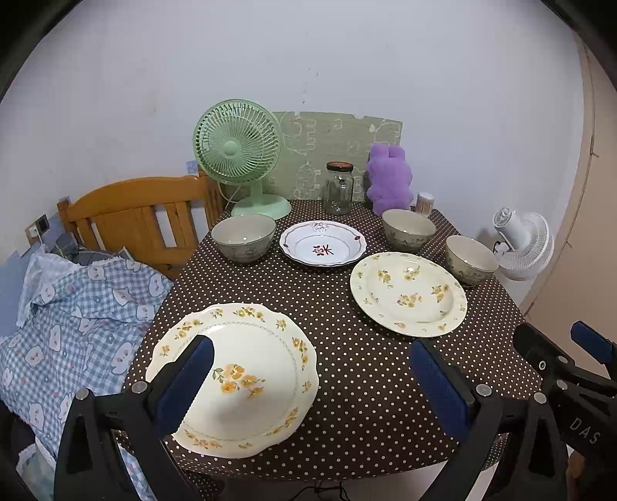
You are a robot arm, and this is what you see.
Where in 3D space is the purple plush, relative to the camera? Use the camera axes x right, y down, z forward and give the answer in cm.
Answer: (21.5, -27.0, 59.2)
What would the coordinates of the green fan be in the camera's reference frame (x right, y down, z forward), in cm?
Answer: (-15.6, -27.4, 42.5)
